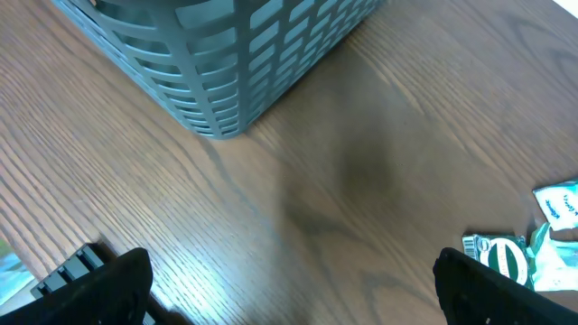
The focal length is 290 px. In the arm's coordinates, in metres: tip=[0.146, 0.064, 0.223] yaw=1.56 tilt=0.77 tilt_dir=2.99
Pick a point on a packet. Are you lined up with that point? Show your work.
Packet: pixel (498, 251)
Where the gripper would land if lowered vertically: (260, 259)
Gap right in the image: about 0.266 m
Gap up in the image: about 0.010 m
Image right, in the arm's axes = (cos(yaw), sin(yaw)) = (cos(1.56), sin(1.56)) = (0.011, 1.000)
Image up, in the arm's axes = (-sin(yaw), cos(yaw)) = (-1.000, 0.011)
Move = gap right * image right + gap up * image up = 0.266 * (0.011, 1.000) + 0.010 * (-1.000, 0.011) = (-0.007, 0.266) m
New position = tip + move = (0.146, 0.064) + (-0.007, 0.266) = (0.139, 0.330) m
Length of the move = sqrt((-0.007)^2 + 0.266^2) = 0.266 m
Lined up (within 0.02 m)? 0.266 >= 0.02, so no
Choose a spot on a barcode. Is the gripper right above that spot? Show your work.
Barcode: pixel (468, 242)
Where the gripper would land if lowered vertically: (260, 259)
Gap right in the image: about 0.239 m
Gap up in the image: about 0.021 m
Image right, in the arm's axes = (cos(yaw), sin(yaw)) = (cos(1.56), sin(1.56)) = (0.011, 1.000)
Image up, in the arm's axes = (-sin(yaw), cos(yaw)) = (-1.000, 0.011)
Move = gap right * image right + gap up * image up = 0.239 * (0.011, 1.000) + 0.021 * (-1.000, 0.011) = (-0.018, 0.239) m
New position = tip + move = (0.146, 0.064) + (-0.018, 0.239) = (0.128, 0.303) m
Length of the move = sqrt((-0.018)^2 + 0.239^2) = 0.240 m
Lined up (within 0.02 m)? 0.240 >= 0.02, so no
